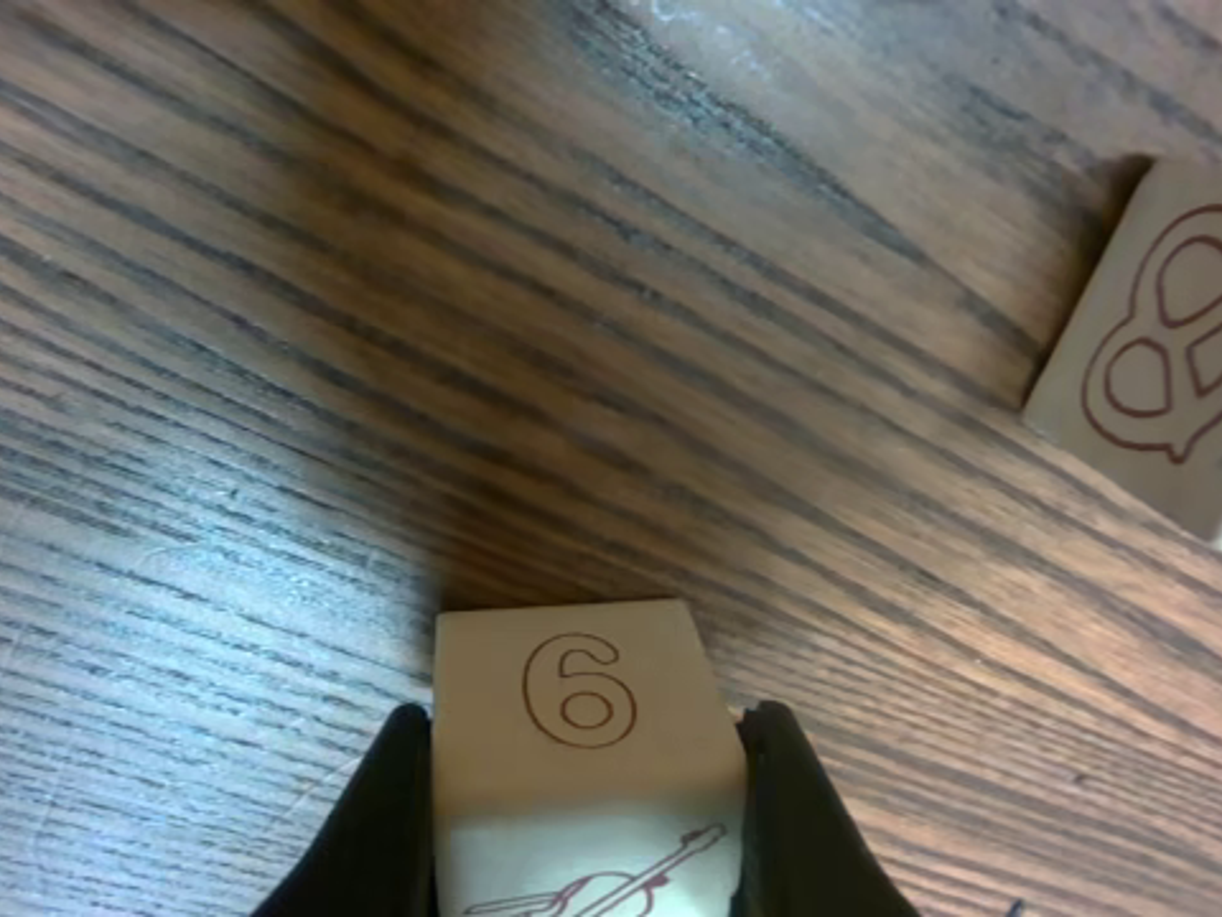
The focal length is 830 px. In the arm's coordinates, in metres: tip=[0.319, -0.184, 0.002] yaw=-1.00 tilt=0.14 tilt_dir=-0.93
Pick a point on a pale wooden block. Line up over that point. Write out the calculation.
Pale wooden block: pixel (586, 750)
Going straight down, the gripper lands at: (567, 753)
Error right in the picture ≈ 0.000 m
Error up in the picture ≈ 0.013 m
Picture right, in the arm's axes = (cos(yaw), sin(yaw)) = (cos(-1.00), sin(-1.00)) = (0.540, -0.841)
Picture up, in the arm's axes = (-sin(yaw), cos(yaw)) = (0.841, 0.540)
Move = error right × picture right + error up × picture up = 0.000 × (0.540, -0.841) + 0.013 × (0.841, 0.540) = (0.011, 0.007) m
New position = tip + move = (0.319, -0.184) + (0.011, 0.007) = (0.330, -0.177) m
Distance to move = √(0.011² + 0.007²) = 0.013 m
Lined up already (within 0.02 m)? 0.013 < 0.02, so yes
